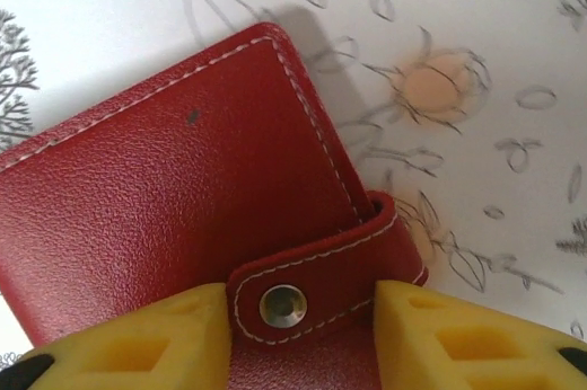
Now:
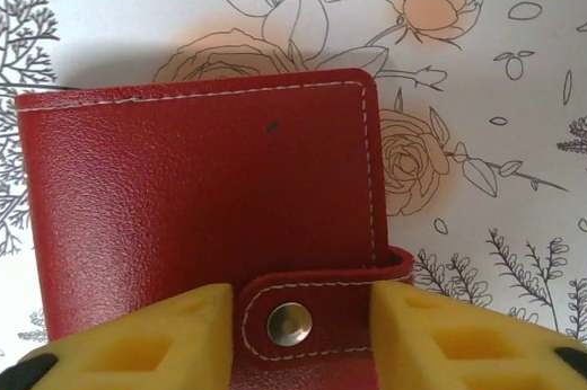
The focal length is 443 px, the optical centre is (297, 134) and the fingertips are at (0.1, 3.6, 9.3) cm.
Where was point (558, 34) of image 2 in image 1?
[571, 127]
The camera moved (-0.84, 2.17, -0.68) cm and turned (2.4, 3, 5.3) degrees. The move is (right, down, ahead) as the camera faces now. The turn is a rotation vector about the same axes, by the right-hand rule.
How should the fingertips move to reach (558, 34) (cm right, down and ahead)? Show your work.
Match in image 1: (571, 127)
Lens distortion: small
Corrected for the turn = (571, 127) rotated by (-2.4, -3, -5.3) degrees = (539, 122)
Parallax in y = 122 - 34 = 88 px
Pixels from centre = 122 - 134 = -12 px
Depth = (focal length · move down - pixels from centre · move ahead) / parallax = (443 · 2.17 - (-12) · (-0.68)) / 88 = (961.31 - 8.16) / 88 = 953.15 / 88 = 10.8 cm
Right of the camera = (x - centre x) · depth / focal length = (558 - 297) · 10.8 / 443 = 6.4 cm
Down from the camera = (y - centre y) · depth / focal length = (34 - 134) · 10.8 / 443 = -2.4 cm
Offset = (right, down, depth) - fingertips = (6.4, -2.4, 10.8) - (0.1, 3.6, 9.3) = (6.3, -6.0, 1.5) cm
Between the fingers? no
